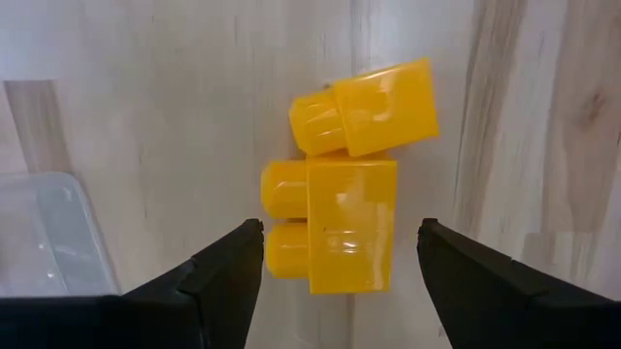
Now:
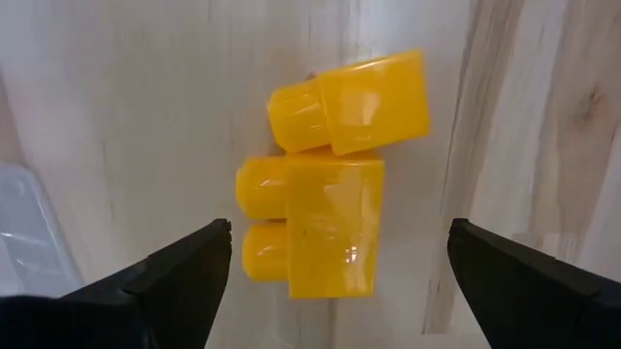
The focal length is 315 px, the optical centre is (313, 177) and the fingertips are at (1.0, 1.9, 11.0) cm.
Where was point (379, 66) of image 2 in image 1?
[390, 74]
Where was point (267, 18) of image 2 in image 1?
[286, 35]
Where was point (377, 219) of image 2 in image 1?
[393, 217]
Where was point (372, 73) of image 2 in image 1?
[383, 80]
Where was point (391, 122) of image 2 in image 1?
[402, 125]
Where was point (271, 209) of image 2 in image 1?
[292, 209]
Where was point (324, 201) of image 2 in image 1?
[341, 200]
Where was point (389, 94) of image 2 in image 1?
[399, 99]
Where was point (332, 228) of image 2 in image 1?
[349, 227]
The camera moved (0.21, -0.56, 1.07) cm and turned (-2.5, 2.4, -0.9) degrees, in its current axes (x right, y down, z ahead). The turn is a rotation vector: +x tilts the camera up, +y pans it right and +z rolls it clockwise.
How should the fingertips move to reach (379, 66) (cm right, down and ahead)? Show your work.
In image 1: (390, 74)
Lens distortion: small
Corrected for the turn = (390, 74) rotated by (2.5, -2.4, 0.9) degrees = (379, 61)
Disparity in y = 61 - 66 = -5 px, too small to triangulate
Depth by eye ≈ 11.0 cm
Right of the camera = (x - centre x) · depth / focal length = (379 - 313) · 11.0 / 315 = 2.3 cm
Down from the camera = (y - centre y) · depth / focal length = (66 - 177) · 11.0 / 315 = -3.9 cm
From the fingertips = (right, down, depth) - fingertips = (2.3, -3.9, 11.0) - (1.0, 1.9, 11.0) = (1.3, -5.8, 0.0) cm
Between the fingers? no
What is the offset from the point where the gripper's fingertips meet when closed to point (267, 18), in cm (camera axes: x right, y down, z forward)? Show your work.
In image 1: (286, 35)
Lens distortion: small
Corrected for the turn = (286, 35) rotated by (2.5, -2.4, 0.9) degrees = (274, 17)
Disparity in x = 274 - 267 = 7 px, too small to triangulate
Depth by eye ≈ 12.9 cm
Right of the camera = (x - centre x) · depth / focal length = (267 - 313) · 12.9 / 315 = -1.9 cm
Down from the camera = (y - centre y) · depth / focal length = (18 - 177) · 12.9 / 315 = -6.5 cm
From the fingertips = (right, down, depth) - fingertips = (-1.9, -6.5, 12.9) - (1.0, 1.9, 11.0) = (-2.9, -8.4, 1.9) cm
Between the fingers? no
